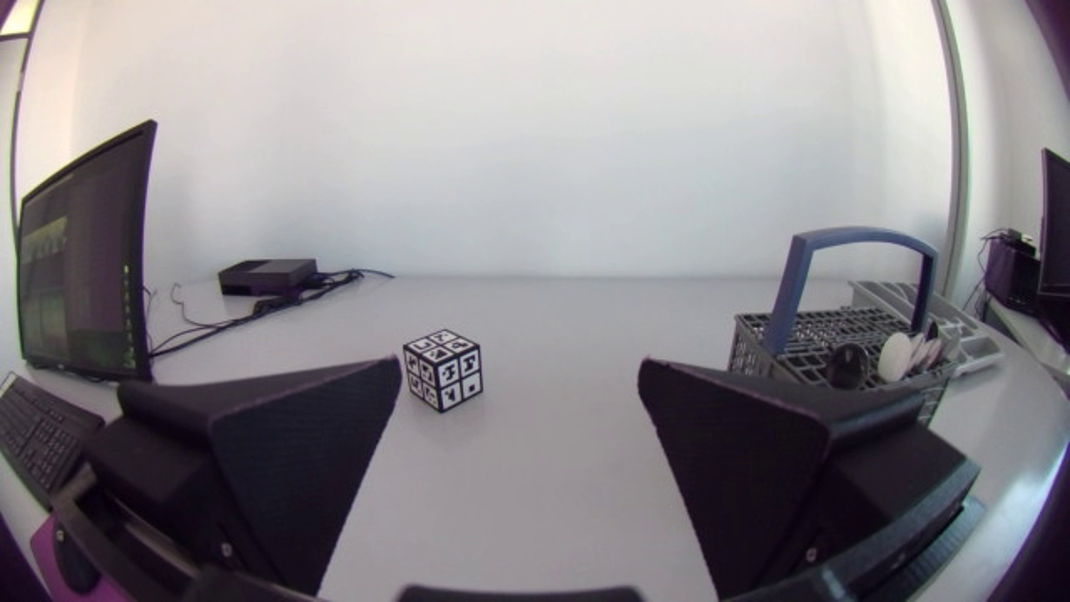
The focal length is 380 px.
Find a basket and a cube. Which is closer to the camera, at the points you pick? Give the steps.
Basket: pixel (786, 340), depth: about 22.3 cm
Cube: pixel (443, 360), depth: about 36.1 cm
Compare the depths: 22.3 < 36.1
Closer: basket
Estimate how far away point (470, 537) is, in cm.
22.4
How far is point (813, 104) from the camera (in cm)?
65.2
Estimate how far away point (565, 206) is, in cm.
77.5
